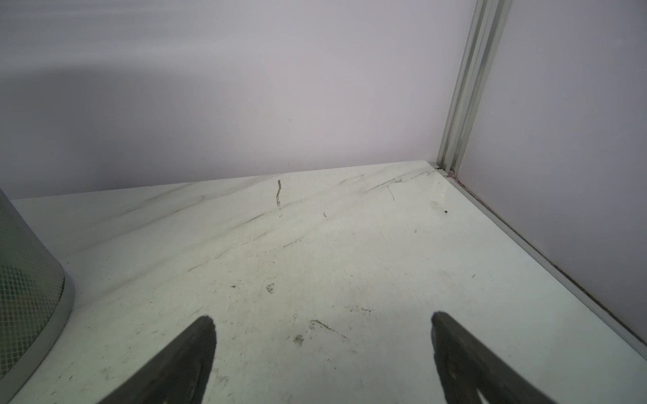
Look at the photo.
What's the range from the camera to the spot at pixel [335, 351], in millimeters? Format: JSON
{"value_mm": 180}
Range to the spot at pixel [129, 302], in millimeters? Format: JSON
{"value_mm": 218}
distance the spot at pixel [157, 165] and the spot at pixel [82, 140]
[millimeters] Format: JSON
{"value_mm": 107}
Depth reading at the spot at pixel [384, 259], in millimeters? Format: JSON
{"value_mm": 251}
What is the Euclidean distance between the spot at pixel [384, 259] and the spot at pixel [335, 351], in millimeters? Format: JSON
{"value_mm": 106}
